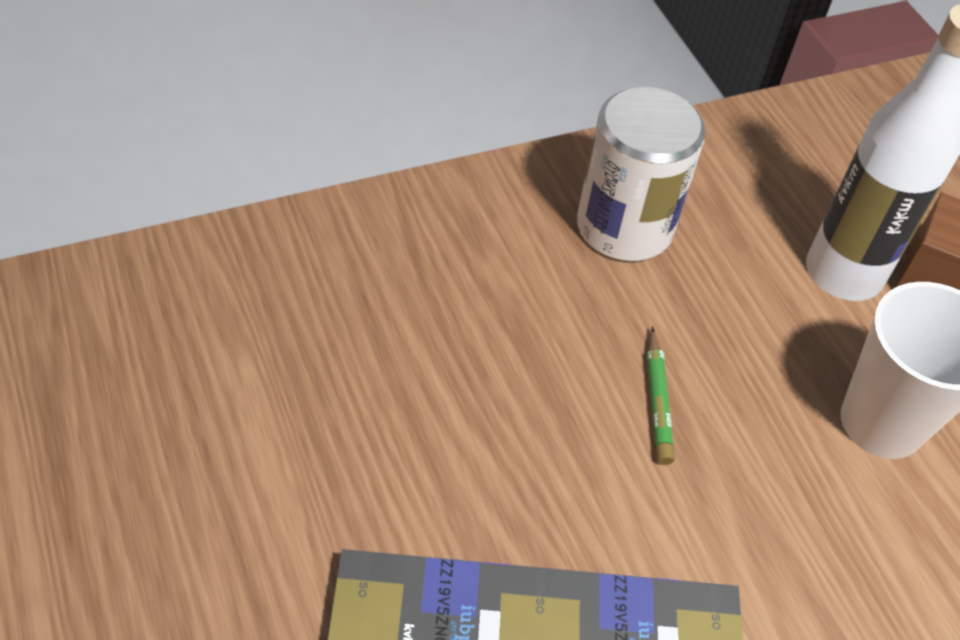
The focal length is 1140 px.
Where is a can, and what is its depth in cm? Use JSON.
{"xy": [639, 172], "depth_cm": 76.7}
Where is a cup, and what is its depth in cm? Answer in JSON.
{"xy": [893, 392], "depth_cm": 69.7}
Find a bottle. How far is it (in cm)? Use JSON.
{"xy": [892, 177], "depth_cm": 74.1}
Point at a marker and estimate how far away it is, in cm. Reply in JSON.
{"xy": [660, 402], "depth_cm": 75.6}
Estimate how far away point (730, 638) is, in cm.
65.9
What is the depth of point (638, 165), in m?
0.762
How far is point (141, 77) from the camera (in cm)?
221.4
